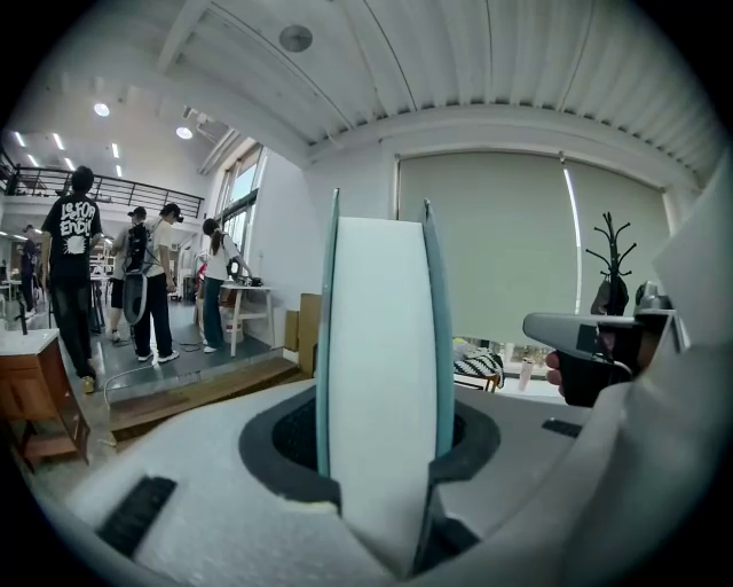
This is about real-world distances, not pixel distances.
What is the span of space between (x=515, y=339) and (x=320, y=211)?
7.703 ft

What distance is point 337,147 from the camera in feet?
5.232

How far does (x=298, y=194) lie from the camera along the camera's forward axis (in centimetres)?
201.2

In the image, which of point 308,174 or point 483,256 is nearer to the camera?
point 483,256

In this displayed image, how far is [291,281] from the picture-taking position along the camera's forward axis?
204.3 cm

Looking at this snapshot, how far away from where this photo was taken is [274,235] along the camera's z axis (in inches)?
87.58

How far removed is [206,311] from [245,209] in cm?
289.8

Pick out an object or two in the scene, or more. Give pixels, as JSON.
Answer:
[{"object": "book", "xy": [384, 367]}]

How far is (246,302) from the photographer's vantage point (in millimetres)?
2227

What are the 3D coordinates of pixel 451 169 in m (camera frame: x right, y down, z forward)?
(0.832, -1.222, 1.381)

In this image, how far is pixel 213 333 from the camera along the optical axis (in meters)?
1.558

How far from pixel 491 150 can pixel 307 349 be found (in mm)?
2836

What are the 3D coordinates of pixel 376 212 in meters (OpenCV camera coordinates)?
(0.087, -0.756, 1.525)

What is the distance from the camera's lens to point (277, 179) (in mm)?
2251

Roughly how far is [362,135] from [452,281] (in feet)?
5.833

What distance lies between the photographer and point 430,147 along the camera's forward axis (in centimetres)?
134.4

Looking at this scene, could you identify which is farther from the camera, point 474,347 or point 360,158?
point 360,158

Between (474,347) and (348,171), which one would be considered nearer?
(474,347)
